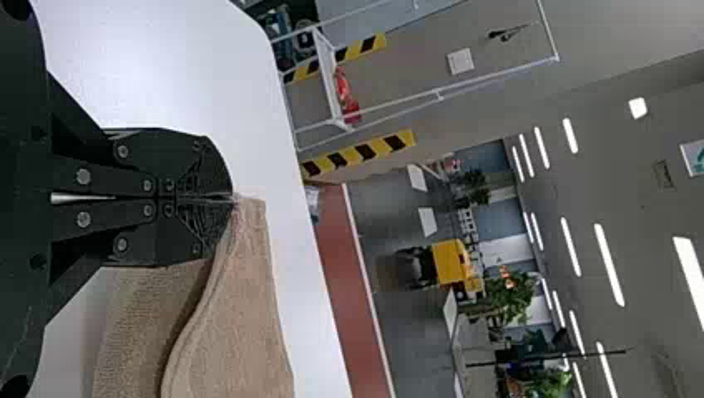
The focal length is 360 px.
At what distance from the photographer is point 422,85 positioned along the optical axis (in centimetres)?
208.5

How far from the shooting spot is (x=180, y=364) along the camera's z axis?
0.28 m

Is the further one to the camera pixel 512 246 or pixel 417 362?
pixel 512 246

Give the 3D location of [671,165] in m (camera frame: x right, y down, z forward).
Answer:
(2.809, -0.286, 3.130)

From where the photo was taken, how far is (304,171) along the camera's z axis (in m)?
2.35

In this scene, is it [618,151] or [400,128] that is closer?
[400,128]

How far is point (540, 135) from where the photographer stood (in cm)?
799.4

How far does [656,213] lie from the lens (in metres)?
3.63

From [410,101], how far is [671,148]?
8.600ft

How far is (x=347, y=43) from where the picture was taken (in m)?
2.28

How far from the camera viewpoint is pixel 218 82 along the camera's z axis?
448 millimetres

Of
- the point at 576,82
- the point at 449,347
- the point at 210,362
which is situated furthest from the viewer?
the point at 449,347

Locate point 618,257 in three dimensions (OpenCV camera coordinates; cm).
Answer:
(382.5, 87.0, 511.4)

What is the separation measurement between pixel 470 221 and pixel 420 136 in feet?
44.14

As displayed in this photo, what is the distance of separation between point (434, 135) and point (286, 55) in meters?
1.13

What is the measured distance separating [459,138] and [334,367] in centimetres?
202.3

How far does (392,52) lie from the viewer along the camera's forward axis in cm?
215.3

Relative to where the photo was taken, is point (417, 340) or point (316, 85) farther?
point (417, 340)

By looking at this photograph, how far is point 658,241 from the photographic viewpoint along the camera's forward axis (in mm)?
3772

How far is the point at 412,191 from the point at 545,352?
3.48 m

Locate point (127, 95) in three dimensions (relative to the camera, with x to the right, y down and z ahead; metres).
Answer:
(-0.203, -0.092, 0.322)

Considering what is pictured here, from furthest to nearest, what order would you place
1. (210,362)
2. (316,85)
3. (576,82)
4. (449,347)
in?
1. (449,347)
2. (316,85)
3. (576,82)
4. (210,362)

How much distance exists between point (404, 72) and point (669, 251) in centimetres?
349.2
